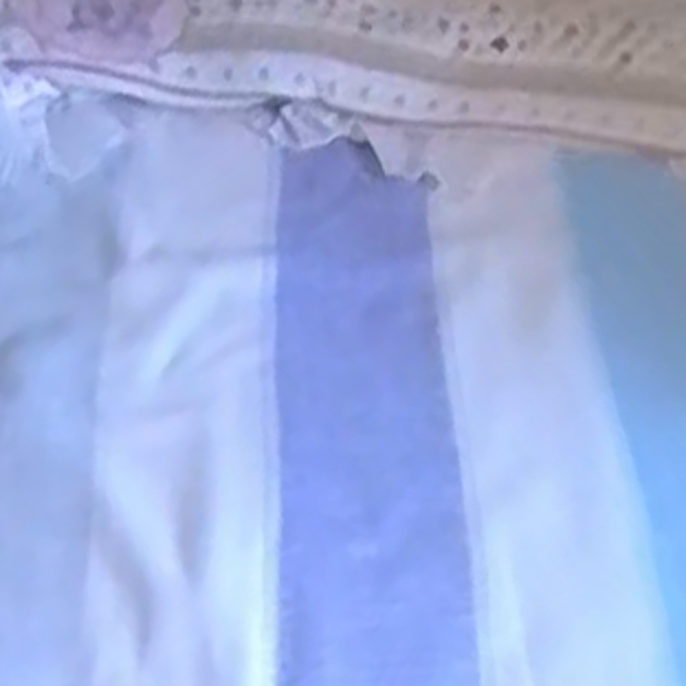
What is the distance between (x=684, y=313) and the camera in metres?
0.90

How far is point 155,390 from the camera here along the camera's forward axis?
0.80 metres

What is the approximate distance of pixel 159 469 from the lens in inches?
29.98

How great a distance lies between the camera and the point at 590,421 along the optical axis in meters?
0.82

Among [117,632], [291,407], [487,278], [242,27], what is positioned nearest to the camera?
[117,632]

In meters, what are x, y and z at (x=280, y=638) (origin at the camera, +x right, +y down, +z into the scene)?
(-0.032, 0.150, 0.687)

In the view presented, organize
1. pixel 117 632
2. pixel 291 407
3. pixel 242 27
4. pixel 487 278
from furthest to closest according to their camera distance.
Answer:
pixel 242 27 > pixel 487 278 > pixel 291 407 > pixel 117 632

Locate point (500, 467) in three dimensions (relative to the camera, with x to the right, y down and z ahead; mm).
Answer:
(90, 71, 781)

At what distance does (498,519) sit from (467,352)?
0.414ft

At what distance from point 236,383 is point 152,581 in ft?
0.51

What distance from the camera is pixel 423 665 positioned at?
0.69 meters

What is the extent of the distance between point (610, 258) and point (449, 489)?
25.0 centimetres

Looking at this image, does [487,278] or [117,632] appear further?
[487,278]

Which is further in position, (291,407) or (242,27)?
(242,27)

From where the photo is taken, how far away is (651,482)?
2.597 ft

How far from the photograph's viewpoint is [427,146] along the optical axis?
98.0 cm

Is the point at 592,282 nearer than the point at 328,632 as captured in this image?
No

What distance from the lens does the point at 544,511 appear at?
0.77m

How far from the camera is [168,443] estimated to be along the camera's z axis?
30.61 inches

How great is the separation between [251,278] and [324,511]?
193mm

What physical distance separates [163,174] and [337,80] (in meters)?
0.15

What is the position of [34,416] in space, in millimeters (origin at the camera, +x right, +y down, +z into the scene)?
(-174, 42, 769)

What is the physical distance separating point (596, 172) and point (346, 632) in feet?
1.42
